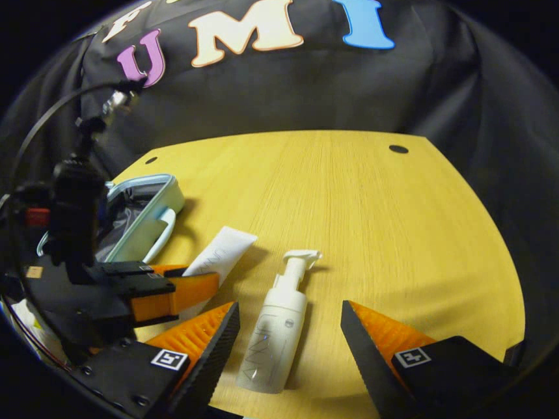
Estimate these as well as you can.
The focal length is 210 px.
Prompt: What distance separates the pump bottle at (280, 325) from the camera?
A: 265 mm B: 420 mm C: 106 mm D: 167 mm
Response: D

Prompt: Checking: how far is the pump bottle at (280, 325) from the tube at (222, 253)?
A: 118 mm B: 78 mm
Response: A

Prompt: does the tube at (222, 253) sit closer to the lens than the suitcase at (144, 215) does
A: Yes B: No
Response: A

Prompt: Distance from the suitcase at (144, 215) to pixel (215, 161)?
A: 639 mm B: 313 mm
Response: B

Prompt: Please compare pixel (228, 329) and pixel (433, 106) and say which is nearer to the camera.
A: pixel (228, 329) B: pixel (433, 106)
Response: A

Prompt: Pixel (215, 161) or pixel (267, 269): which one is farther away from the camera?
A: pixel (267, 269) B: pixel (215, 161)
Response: B

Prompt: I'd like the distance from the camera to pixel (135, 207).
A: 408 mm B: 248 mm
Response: A

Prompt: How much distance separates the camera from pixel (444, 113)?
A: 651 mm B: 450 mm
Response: B

